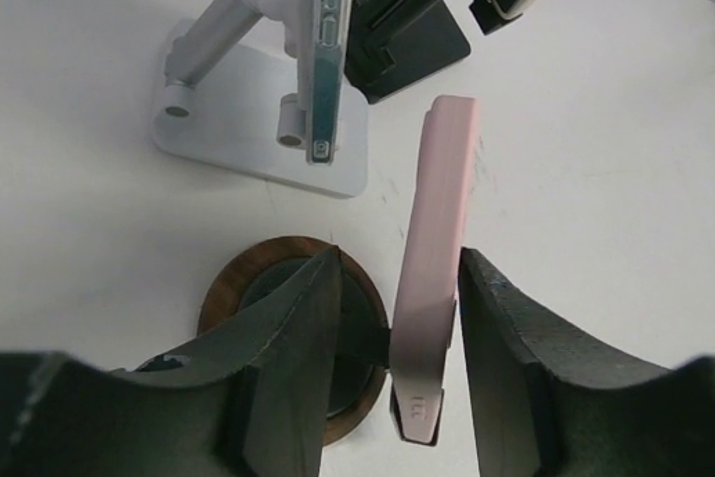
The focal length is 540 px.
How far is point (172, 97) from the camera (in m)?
0.223
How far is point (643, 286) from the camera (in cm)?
44.9
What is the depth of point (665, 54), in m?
0.651
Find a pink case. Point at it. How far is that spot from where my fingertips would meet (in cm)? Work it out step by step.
Where the fingertips would meet: pixel (398, 260), depth: about 14.9 cm
Pink case: pixel (426, 286), depth: about 11.4 cm
Forward = object depth - fingertip depth = 11.4 - 14.9 = -3.5 cm
Right of the fingertips: about 0.6 cm
Down from the fingertips: about 0.1 cm
Total distance = sqrt(forward^2 + right^2 + down^2) = sqrt((-3.5)^2 + 0.6^2 + 0.1^2) = 3.6 cm
